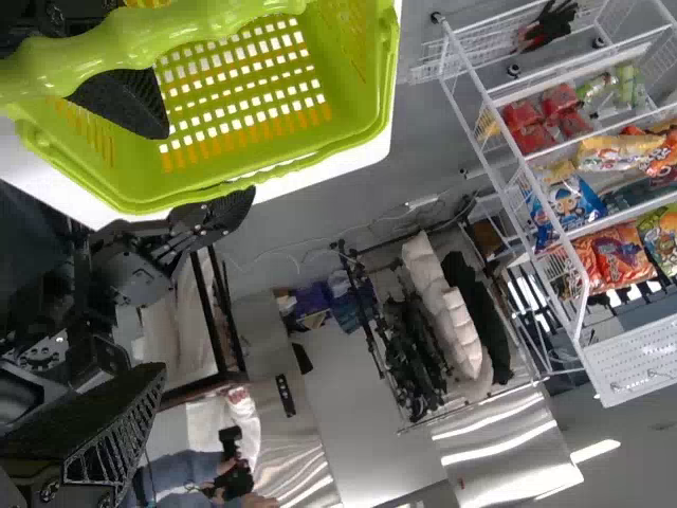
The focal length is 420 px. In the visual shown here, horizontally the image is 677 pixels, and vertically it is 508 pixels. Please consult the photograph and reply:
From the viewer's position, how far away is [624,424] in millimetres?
5123

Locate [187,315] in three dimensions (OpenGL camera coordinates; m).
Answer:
(-0.791, -0.348, -2.188)

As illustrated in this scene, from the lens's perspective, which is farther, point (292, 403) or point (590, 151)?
point (292, 403)

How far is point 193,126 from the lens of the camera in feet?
1.284

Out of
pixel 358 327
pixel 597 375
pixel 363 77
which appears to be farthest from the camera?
pixel 358 327

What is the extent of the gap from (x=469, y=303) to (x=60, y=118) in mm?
3271

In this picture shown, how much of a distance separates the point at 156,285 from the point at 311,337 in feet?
15.243

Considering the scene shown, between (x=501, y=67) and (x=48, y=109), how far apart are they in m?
2.048

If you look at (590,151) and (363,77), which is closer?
(363,77)

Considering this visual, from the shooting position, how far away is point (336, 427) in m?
4.714

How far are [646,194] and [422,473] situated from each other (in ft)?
12.969

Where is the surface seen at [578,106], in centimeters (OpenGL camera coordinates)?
(87.0, 52.0, -148.9)

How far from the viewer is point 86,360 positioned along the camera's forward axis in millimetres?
349

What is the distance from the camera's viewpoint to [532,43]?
5.317 feet

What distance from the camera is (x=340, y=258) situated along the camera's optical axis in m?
3.851

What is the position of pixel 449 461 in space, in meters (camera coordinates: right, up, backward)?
(0.918, -1.749, -3.402)

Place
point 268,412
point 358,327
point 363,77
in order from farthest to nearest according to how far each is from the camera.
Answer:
point 358,327 > point 268,412 > point 363,77

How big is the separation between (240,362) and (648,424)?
5.257 metres

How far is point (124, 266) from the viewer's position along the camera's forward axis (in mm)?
410

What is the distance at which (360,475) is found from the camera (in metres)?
4.574

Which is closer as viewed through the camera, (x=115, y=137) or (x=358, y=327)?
(x=115, y=137)

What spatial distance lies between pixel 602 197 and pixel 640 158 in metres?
0.372

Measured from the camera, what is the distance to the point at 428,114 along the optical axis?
2187mm
